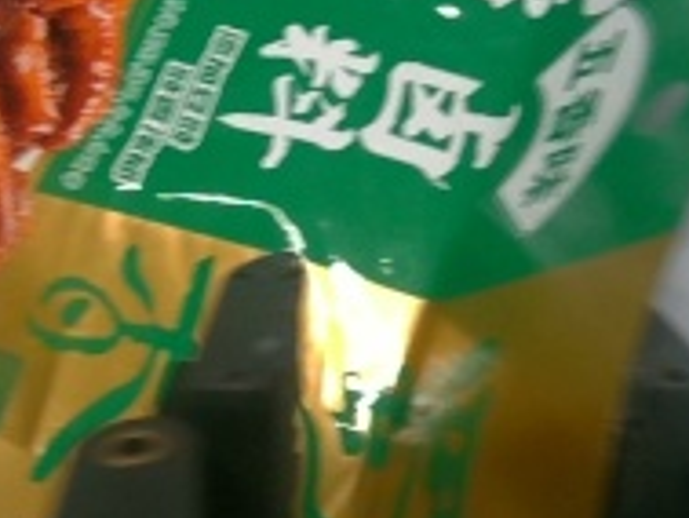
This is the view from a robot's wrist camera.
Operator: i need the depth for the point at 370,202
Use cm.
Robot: From the viewpoint of this photo, the point at 370,202 is 13.1 cm away.
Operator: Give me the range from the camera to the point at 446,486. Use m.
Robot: The estimated depth of the point at 446,486 from the camera is 0.087 m.
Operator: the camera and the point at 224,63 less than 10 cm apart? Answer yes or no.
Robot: No.
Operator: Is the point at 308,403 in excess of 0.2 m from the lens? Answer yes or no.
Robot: No.
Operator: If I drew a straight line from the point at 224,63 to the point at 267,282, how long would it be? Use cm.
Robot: Measured point to point, the point at 224,63 and the point at 267,282 are 6.8 cm apart.
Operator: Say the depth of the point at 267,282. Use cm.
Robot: The camera sees the point at 267,282 at a depth of 9.9 cm.
